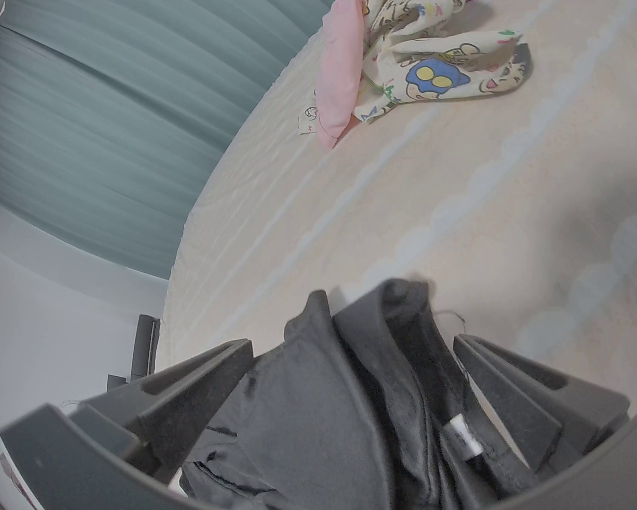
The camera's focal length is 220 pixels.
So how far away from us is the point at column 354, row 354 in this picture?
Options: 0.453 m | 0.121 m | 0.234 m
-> 0.121 m
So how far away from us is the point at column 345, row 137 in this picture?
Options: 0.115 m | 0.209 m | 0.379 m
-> 0.209 m
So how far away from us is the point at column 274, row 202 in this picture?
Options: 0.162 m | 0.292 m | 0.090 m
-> 0.292 m
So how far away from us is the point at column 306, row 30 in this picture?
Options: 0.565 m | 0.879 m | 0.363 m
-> 0.879 m
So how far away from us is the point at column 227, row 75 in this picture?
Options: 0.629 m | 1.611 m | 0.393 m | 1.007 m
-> 1.007 m
